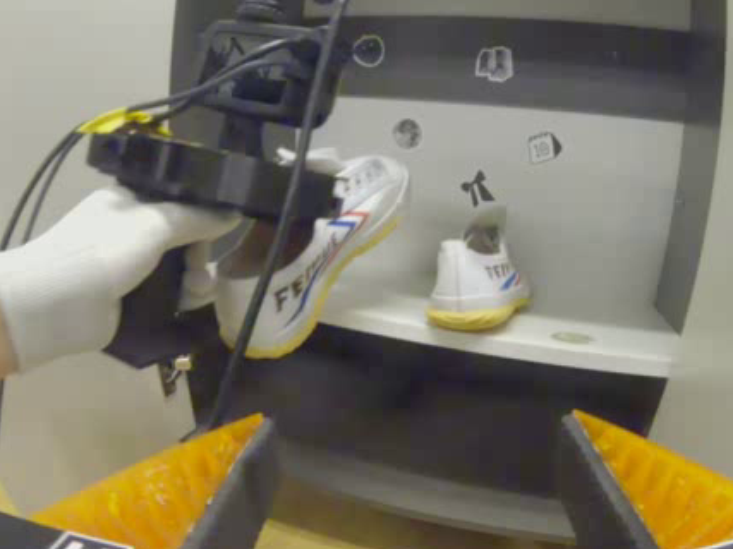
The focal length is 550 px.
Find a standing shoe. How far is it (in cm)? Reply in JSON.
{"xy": [479, 282], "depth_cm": 43.5}
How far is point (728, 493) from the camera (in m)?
0.090
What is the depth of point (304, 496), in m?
0.582
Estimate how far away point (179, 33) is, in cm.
46.7
